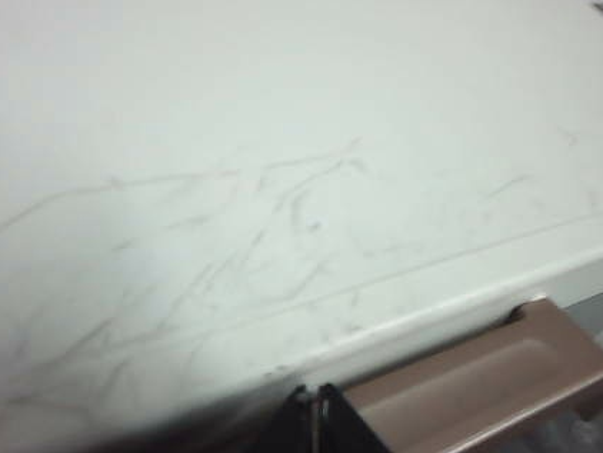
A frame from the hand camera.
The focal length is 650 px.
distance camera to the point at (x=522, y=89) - 9 inches.
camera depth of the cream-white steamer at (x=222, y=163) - 6 inches.
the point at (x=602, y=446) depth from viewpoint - 15 inches.
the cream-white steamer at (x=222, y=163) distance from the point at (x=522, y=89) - 5 inches.
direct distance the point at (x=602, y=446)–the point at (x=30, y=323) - 15 inches.
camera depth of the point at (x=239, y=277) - 5 inches.
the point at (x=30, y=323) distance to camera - 5 inches.
